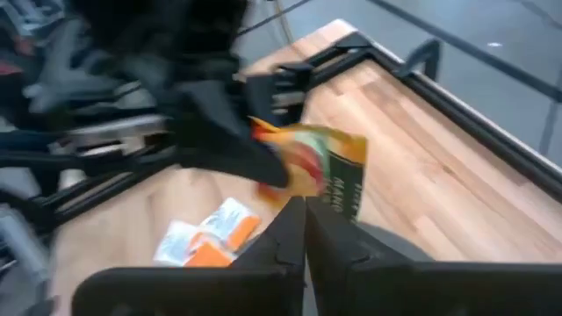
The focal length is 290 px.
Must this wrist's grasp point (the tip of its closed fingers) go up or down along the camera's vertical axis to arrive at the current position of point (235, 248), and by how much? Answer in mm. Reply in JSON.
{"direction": "down", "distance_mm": 114}

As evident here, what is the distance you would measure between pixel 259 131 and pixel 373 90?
430 mm

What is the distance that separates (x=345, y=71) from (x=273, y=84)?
1.414ft

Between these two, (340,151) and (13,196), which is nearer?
(340,151)

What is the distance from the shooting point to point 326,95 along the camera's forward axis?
56.4cm

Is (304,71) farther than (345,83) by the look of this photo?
No

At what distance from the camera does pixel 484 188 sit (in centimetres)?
37.4

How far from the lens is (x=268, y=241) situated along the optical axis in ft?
0.23

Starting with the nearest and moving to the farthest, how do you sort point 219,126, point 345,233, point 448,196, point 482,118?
point 345,233 < point 219,126 < point 448,196 < point 482,118

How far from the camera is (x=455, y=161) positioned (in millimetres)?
408

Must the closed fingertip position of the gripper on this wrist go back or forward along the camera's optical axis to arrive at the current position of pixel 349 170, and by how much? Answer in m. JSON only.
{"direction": "forward", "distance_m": 0.032}

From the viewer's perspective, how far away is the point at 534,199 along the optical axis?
13.73 inches

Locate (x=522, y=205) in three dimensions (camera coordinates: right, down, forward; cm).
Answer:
(30.2, 5.7, 34.9)

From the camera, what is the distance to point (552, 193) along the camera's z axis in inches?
13.52

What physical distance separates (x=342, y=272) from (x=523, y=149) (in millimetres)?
438

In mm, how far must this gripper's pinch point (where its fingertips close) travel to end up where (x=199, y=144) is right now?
98

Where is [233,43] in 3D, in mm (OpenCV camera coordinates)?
(-33, -84, 205)

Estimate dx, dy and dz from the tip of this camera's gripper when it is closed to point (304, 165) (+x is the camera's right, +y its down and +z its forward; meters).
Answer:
(0.003, -0.016, 0.038)

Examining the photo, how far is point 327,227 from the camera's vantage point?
0.256 feet

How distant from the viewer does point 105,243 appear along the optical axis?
0.51m

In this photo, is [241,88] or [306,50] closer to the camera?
[241,88]

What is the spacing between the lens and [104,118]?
6.44 inches

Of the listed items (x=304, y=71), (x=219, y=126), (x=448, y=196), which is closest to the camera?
(x=219, y=126)

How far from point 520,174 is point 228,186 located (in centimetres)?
42.6

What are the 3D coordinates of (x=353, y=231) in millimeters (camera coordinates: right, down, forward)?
(20, 19, 75)

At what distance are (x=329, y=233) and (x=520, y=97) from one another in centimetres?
179.6

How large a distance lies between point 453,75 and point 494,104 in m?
0.29
